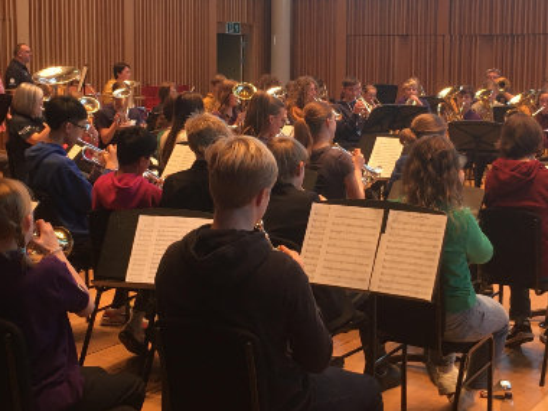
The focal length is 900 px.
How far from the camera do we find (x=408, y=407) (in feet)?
12.5

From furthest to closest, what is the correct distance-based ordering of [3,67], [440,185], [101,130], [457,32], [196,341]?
[457,32]
[3,67]
[101,130]
[440,185]
[196,341]

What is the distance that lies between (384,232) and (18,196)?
1.18 metres

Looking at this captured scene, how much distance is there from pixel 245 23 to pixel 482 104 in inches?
268

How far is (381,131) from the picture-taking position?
26.2 ft

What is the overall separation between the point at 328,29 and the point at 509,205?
12222 mm

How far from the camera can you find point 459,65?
14870mm

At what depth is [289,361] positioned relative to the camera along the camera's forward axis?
2358 mm

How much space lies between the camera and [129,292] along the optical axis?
507cm

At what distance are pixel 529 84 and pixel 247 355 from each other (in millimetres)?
12896

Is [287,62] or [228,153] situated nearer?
[228,153]

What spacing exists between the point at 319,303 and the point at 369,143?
363 cm

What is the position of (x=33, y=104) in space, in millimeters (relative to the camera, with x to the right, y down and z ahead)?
(-1540, -648, 5815)

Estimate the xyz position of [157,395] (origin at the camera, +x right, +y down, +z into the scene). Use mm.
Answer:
(-508, 834, 3936)

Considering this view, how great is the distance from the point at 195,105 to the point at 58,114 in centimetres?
92

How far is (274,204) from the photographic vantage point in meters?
3.54

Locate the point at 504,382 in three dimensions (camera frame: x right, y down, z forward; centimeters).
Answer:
(83, 64, 319)

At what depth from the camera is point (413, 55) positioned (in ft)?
50.3

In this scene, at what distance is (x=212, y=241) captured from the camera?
88.4 inches

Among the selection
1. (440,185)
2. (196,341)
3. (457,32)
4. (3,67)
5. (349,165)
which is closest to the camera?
(196,341)

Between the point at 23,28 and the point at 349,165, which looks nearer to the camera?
the point at 349,165

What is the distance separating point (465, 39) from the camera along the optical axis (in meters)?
14.7

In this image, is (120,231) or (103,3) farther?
(103,3)
